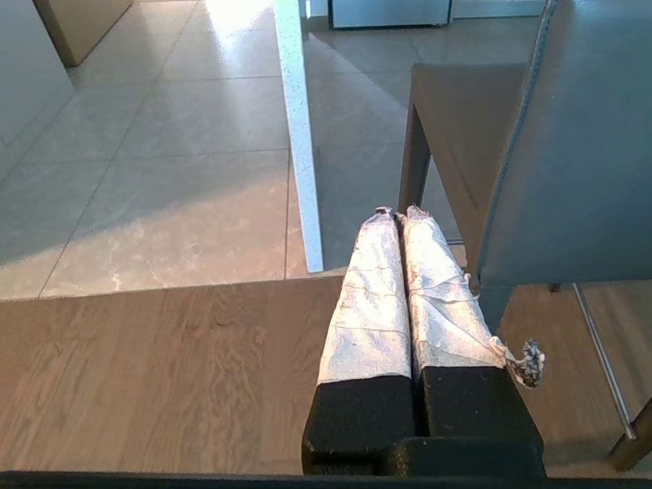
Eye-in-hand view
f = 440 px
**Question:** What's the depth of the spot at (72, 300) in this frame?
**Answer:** The spot at (72, 300) has a depth from the camera of 1.11 metres.

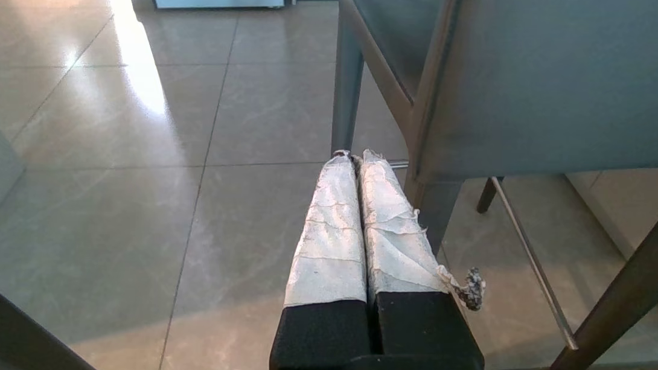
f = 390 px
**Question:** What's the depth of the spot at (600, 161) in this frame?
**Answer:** The spot at (600, 161) has a depth from the camera of 0.33 metres.

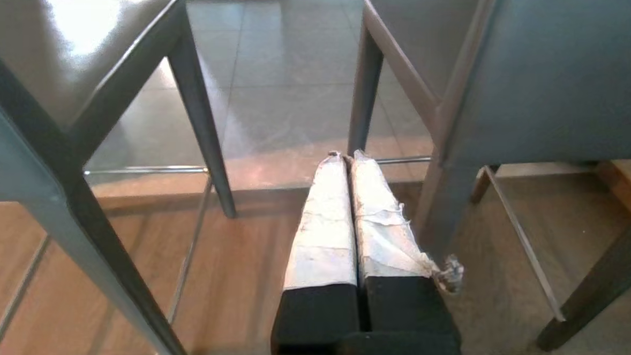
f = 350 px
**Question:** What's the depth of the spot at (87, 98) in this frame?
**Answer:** The spot at (87, 98) has a depth from the camera of 0.34 metres.

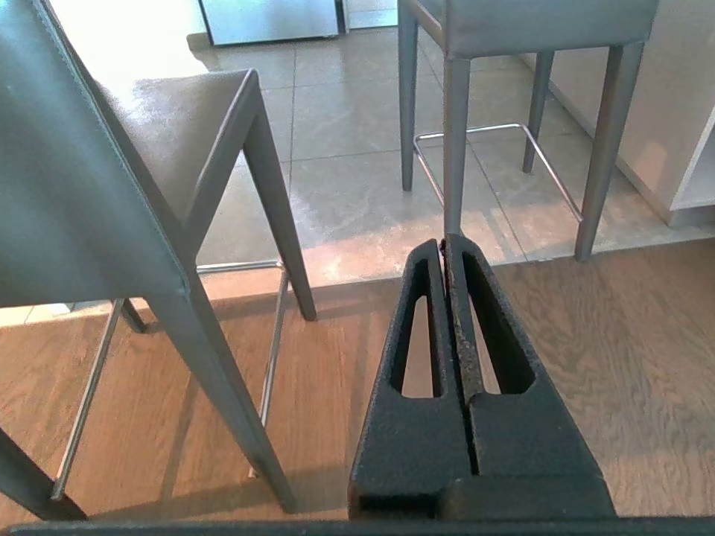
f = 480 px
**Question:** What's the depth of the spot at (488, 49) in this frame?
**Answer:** The spot at (488, 49) has a depth from the camera of 0.78 metres.

